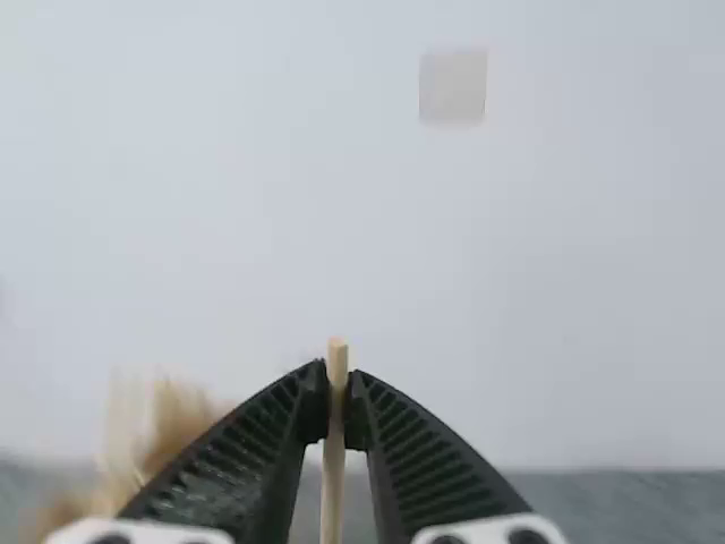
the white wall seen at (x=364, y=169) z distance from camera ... 485 mm
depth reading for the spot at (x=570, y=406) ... 507 mm
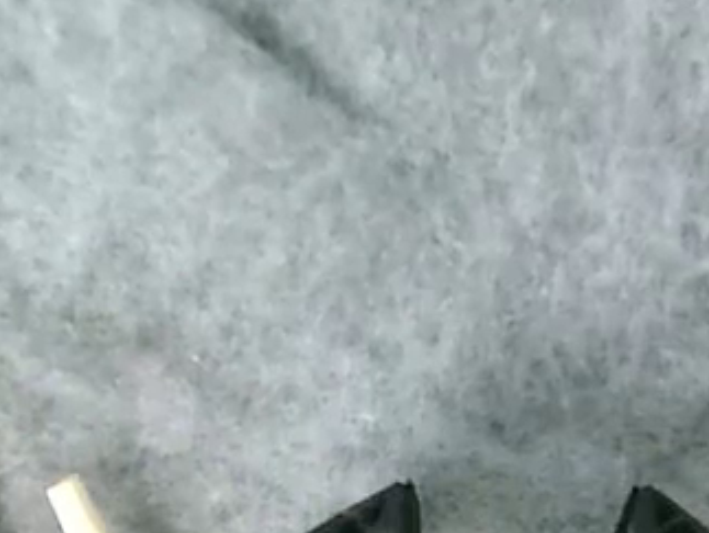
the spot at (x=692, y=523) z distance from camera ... 110 mm
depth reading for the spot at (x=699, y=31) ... 117 mm
